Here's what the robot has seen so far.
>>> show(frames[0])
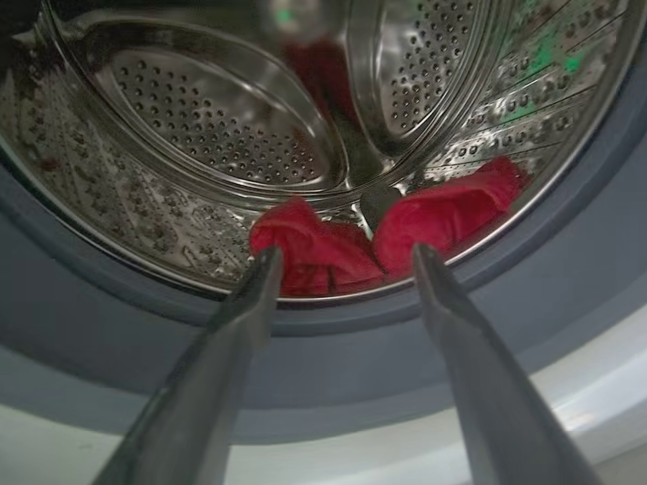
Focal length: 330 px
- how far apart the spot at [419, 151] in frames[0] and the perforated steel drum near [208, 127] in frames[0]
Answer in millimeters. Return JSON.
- {"estimate_mm": 312}
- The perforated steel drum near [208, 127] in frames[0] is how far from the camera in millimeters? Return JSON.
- {"estimate_mm": 467}
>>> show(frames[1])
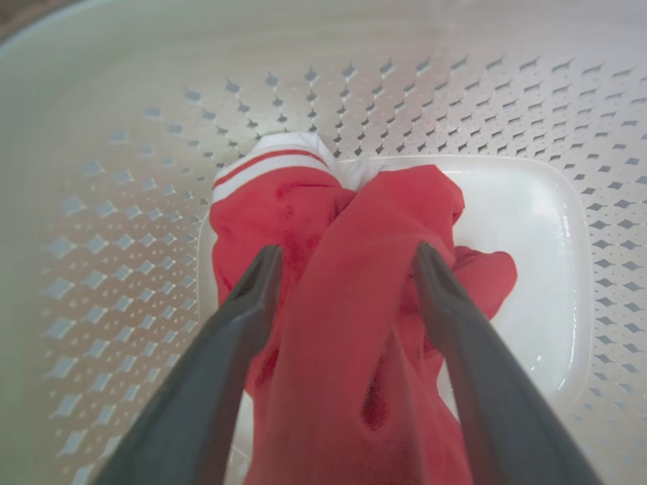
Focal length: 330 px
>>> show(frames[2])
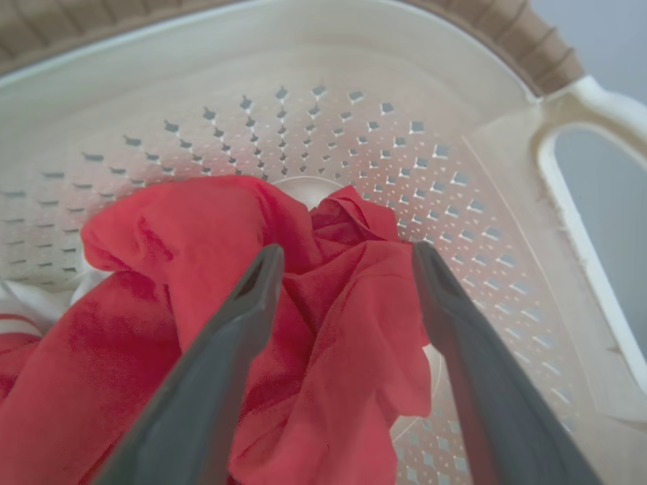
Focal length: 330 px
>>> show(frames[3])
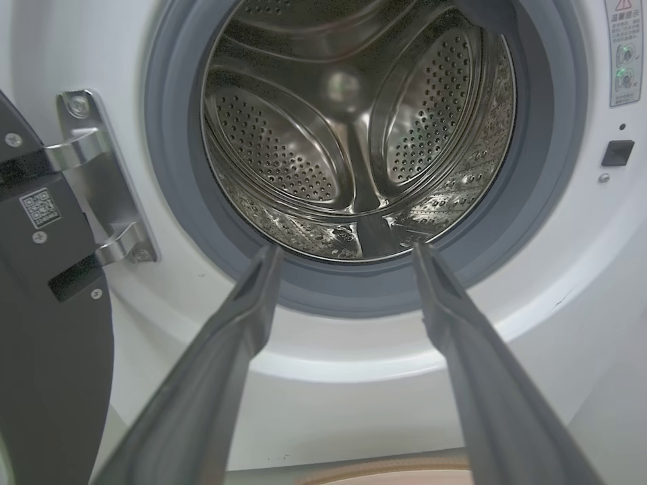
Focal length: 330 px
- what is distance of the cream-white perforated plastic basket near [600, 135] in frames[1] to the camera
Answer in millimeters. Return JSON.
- {"estimate_mm": 154}
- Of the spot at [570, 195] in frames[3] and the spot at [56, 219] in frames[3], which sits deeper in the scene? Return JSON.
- {"estimate": "spot at [570, 195] in frames[3]"}
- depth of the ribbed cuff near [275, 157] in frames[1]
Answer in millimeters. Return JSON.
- {"estimate_mm": 162}
